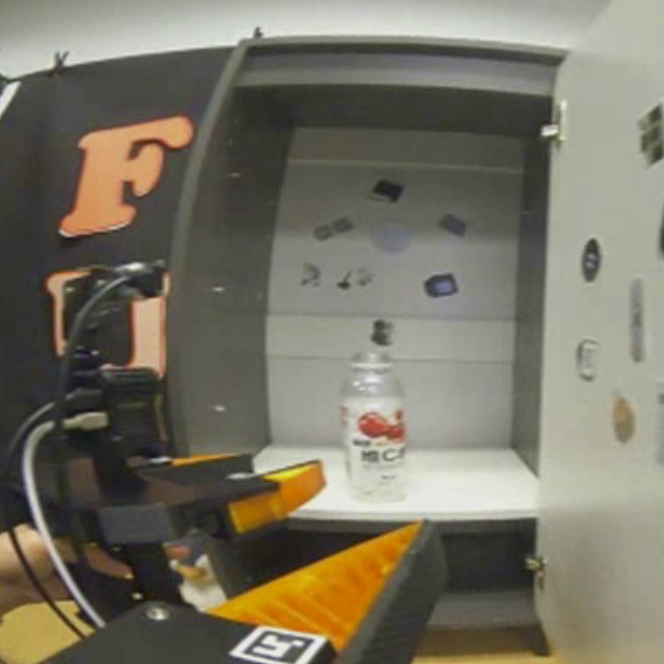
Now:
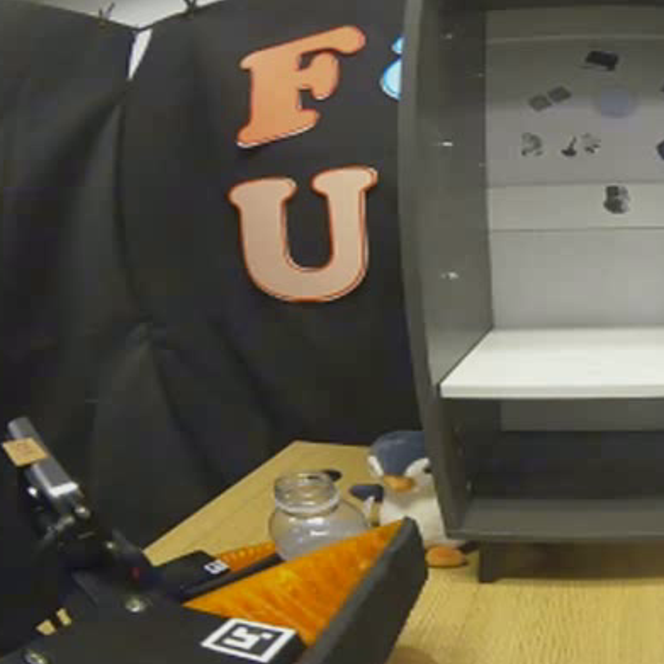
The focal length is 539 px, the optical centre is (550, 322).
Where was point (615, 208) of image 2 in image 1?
[380, 340]
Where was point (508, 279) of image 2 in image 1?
[281, 401]
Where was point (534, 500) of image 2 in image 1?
hidden
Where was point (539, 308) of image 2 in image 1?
[308, 429]
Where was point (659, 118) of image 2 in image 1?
[431, 253]
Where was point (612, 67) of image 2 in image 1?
[395, 198]
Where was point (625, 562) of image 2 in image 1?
hidden
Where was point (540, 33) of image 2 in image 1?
[332, 164]
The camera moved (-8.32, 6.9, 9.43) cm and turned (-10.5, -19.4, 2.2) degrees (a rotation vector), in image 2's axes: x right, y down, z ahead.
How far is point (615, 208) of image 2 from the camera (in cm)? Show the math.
Match in image 1: (380, 340)
Lens distortion: too large to triangulate
Depth ~ 80.1 cm
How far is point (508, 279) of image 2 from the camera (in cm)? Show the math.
Match in image 1: (281, 401)
Lens distortion: too large to triangulate
Depth ~ 81.5 cm
